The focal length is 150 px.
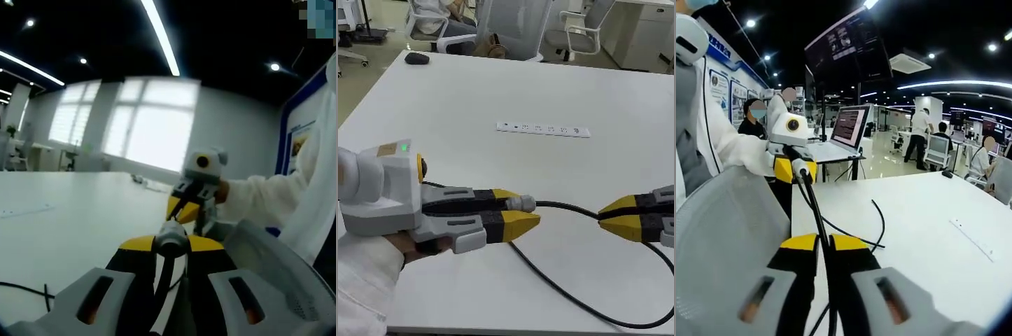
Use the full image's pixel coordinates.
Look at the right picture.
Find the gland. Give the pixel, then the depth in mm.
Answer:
(801,168), 192 mm

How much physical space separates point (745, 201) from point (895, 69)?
396.7cm

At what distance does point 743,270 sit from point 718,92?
7.988 ft

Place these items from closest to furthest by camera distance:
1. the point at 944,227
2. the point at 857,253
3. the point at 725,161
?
the point at 857,253
the point at 725,161
the point at 944,227

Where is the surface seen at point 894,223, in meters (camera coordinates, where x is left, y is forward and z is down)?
(-0.179, 0.462, 0.189)

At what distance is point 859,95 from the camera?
2.462ft

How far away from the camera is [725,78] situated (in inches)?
58.95

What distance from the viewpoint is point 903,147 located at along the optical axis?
4.226m

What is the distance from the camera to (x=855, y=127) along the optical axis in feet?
2.389

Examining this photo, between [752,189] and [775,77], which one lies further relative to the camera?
[775,77]

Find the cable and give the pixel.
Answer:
(816, 210)

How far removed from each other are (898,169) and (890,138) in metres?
1.992

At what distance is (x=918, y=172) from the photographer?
3194mm

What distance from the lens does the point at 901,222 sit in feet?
1.536

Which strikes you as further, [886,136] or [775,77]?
[886,136]

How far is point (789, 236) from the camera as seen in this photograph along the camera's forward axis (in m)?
0.394

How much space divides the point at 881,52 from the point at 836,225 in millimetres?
667

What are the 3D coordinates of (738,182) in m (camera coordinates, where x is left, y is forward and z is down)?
(0.239, 0.273, 0.035)

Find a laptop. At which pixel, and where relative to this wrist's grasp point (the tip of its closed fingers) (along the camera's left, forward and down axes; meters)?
[849, 126], offset (-0.042, 0.661, -0.290)

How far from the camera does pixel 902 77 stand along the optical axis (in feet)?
12.836
